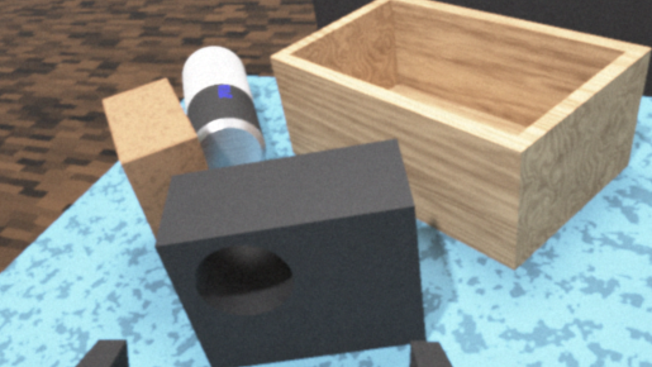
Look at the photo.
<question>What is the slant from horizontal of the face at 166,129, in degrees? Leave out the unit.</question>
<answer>0</answer>
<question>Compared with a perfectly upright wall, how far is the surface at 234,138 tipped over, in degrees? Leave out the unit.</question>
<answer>0</answer>
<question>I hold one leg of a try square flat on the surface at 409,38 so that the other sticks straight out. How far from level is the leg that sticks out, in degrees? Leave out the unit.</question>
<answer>0</answer>
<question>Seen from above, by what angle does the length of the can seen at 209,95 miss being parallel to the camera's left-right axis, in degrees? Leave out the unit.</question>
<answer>77</answer>
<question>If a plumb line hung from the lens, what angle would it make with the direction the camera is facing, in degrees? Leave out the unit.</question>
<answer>53</answer>
